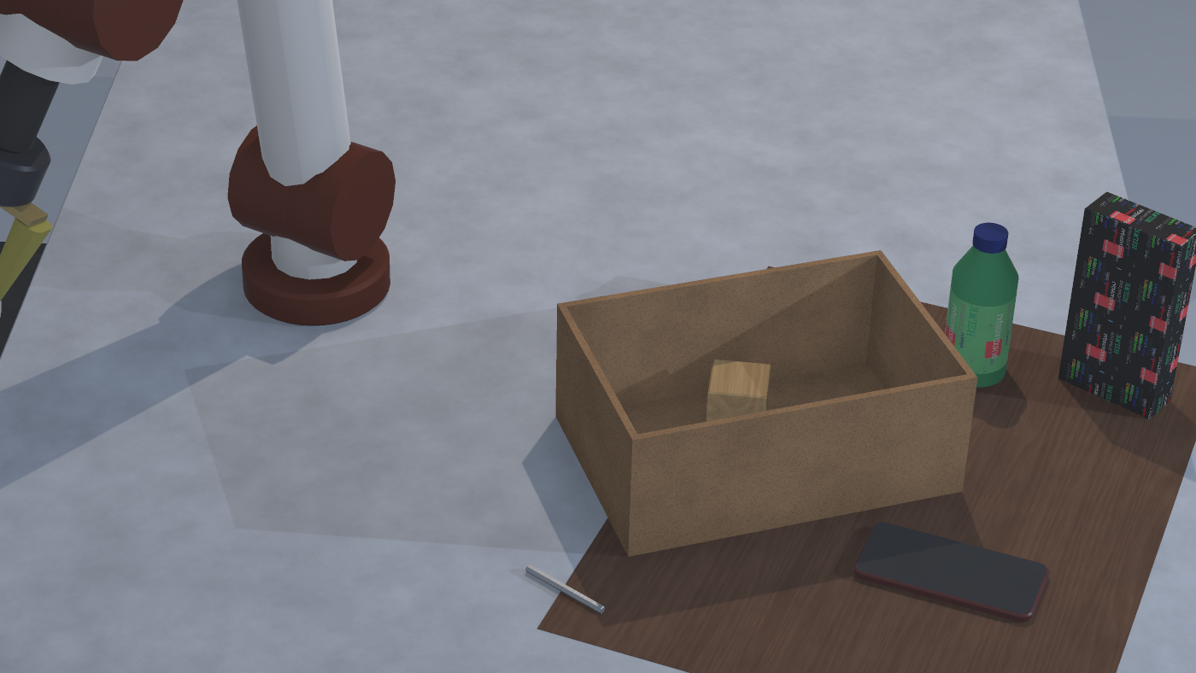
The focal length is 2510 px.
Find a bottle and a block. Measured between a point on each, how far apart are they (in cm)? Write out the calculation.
Bottle: at (983, 304), depth ≈ 220.9 cm
Block: at (737, 389), depth ≈ 215.9 cm
Difference across the image ≈ 23.1 cm
Depth difference = 220.9 - 215.9 = 5.0 cm
Distance = sqrt(difference across the image^2 + depth difference^2) = sqrt(23.1^2 + 5.0^2) = 23.6 cm
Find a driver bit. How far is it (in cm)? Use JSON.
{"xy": [565, 588], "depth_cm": 201.3}
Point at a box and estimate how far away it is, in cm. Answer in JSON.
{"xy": [1128, 304], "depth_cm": 218.4}
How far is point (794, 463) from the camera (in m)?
2.056
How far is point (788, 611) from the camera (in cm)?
200.4
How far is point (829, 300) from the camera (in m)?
2.227
